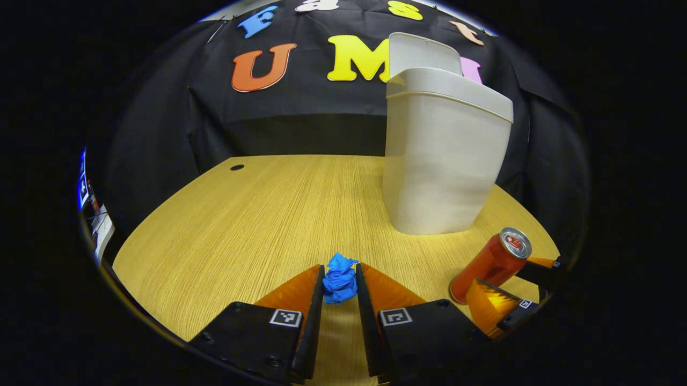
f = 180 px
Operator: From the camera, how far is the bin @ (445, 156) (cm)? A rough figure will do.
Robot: about 20 centimetres
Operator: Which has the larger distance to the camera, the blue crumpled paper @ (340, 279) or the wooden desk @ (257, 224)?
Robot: the wooden desk
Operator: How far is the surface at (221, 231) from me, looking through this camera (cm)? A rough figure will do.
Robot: about 27 centimetres
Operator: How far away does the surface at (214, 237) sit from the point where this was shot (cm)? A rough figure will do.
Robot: about 26 centimetres
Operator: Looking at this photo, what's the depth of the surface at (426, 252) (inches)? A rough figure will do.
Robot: about 10 inches
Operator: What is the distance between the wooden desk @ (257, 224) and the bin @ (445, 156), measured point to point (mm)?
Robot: about 346 millimetres
